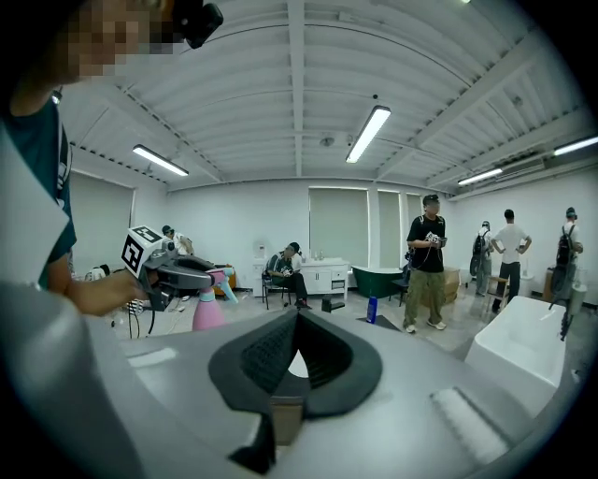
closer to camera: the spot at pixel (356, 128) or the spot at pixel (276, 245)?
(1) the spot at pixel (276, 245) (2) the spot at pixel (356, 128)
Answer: 2
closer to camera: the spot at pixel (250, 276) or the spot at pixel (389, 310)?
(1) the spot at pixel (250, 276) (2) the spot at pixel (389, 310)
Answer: 2
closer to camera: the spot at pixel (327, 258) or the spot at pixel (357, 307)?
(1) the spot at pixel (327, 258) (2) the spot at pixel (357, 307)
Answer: 2
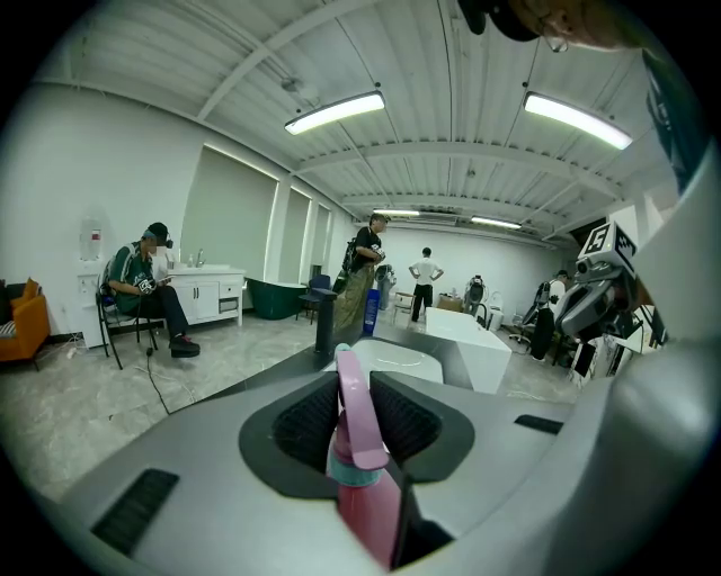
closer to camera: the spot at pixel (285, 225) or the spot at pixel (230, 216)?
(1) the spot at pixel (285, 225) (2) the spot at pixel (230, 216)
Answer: 2
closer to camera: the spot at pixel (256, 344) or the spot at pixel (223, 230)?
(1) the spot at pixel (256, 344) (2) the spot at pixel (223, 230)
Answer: 1
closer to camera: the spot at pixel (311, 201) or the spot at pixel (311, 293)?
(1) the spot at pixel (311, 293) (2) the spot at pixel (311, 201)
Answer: 1
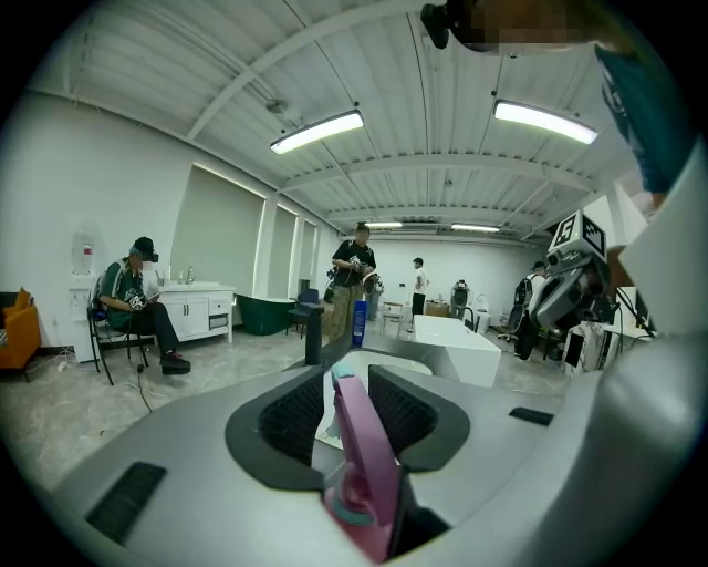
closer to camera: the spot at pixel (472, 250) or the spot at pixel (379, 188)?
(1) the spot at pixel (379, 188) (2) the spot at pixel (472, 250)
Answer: 1
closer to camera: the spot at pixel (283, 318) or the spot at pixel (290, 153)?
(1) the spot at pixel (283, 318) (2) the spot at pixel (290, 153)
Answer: 2
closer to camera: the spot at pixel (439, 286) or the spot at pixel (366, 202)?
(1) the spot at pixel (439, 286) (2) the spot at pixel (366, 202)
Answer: 2
